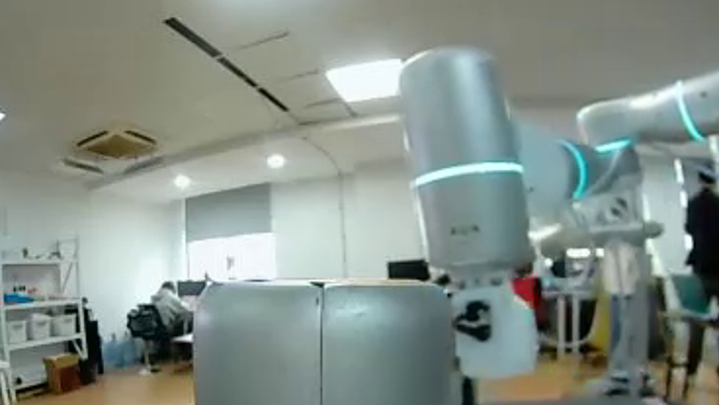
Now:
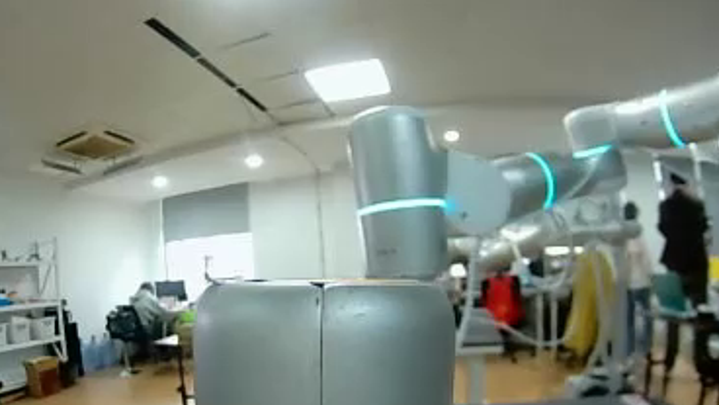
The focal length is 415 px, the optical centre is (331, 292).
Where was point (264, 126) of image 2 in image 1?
[286, 126]
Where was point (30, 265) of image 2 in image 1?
[51, 263]
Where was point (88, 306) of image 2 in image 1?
[109, 304]
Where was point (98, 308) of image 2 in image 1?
[119, 306]
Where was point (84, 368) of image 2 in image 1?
[104, 366]
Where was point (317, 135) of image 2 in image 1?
[339, 136]
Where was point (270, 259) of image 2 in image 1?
[292, 259]
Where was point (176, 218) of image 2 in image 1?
[199, 218]
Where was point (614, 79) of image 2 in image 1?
[634, 78]
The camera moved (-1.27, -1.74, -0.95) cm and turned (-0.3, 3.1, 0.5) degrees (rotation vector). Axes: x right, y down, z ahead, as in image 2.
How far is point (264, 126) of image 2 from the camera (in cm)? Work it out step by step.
Same point in image 1: (286, 126)
Lens distortion: too large to triangulate
Estimated depth ≈ 394.9 cm
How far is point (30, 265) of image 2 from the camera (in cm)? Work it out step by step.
Same point in image 1: (51, 263)
Lens distortion: too large to triangulate
Estimated depth ≈ 389.6 cm
